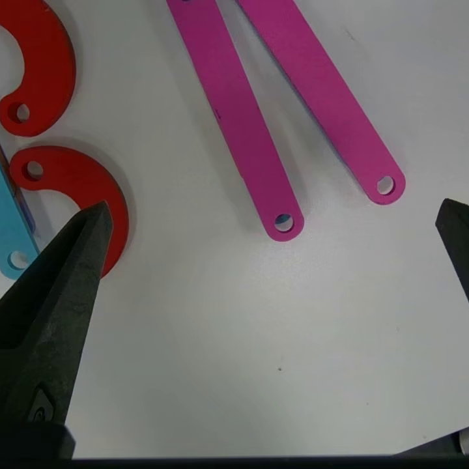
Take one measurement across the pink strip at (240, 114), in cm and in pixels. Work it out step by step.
Actual span ≈ 2.0 cm
Endpoints: (219, 123), (258, 107)
Span in pixels = sqrt((258 - 219)^2 + (123 - 107)^2) = 42 px
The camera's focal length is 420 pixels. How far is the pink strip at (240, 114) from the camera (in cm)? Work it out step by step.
Depth = focal length * actual span / span in pixels = 420 * 2.0 / 42 = 20.0 cm
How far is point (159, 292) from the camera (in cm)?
22.0
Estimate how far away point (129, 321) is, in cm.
22.3
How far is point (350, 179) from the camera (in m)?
0.214
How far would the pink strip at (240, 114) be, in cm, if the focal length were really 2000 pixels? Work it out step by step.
Depth = focal length * actual span / span in pixels = 2000 * 2.0 / 42 = 95.2 cm
